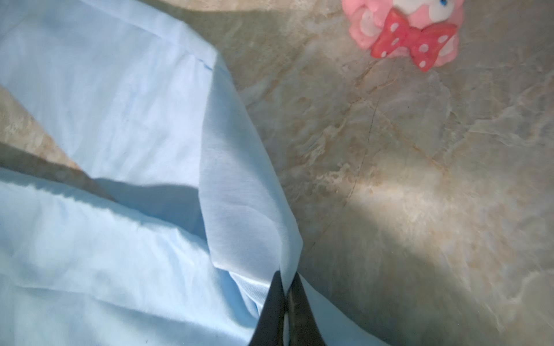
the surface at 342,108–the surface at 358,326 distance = 0.155 metres
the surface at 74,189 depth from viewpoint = 0.184 metres
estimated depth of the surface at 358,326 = 0.149 metres
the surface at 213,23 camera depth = 0.158 metres
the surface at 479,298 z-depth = 0.133 metres
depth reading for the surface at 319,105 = 0.147 metres
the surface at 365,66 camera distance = 0.139 metres
